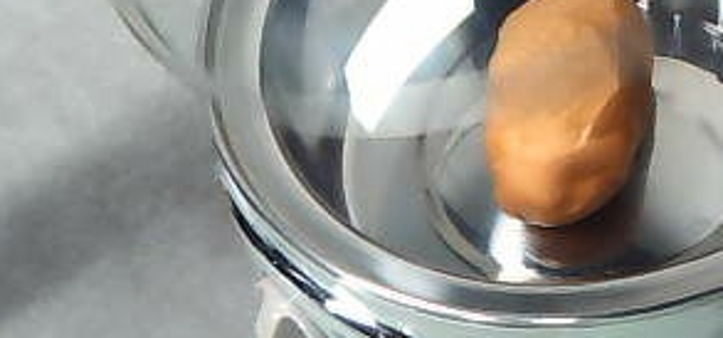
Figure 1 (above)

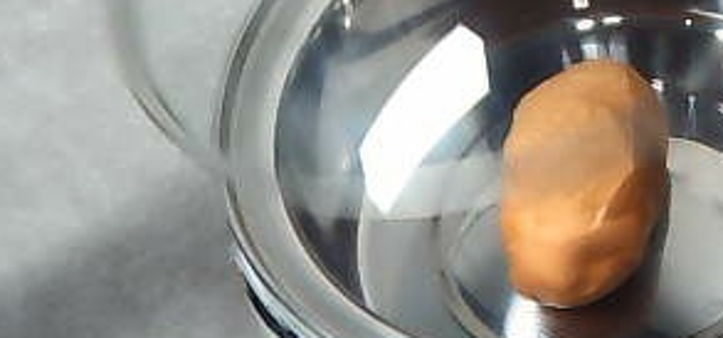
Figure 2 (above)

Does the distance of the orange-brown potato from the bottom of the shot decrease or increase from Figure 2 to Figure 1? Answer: Increase.
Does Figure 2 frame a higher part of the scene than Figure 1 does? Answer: Yes.
